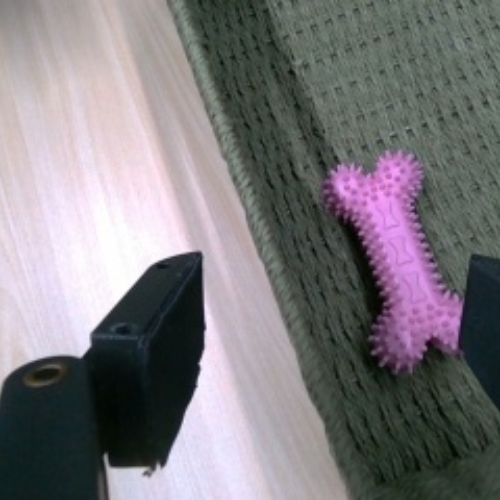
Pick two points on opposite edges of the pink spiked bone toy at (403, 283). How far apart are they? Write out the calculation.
Real span ≈ 10.0 cm
Edges: (371, 173), (424, 355)
Apparent span = √((424 - 371)² + (355 - 173)²) = 190 px
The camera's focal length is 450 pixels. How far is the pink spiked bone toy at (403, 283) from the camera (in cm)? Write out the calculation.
Depth = focal length × real span / apparent span = 450 × 10.0 / 190 = 23.7 cm
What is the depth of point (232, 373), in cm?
25.7
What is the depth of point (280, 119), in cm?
29.5
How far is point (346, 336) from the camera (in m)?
0.25
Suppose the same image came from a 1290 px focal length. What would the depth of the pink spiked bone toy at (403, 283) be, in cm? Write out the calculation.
Depth = focal length × real span / apparent span = 1290 × 10.0 / 190 = 67.9 cm
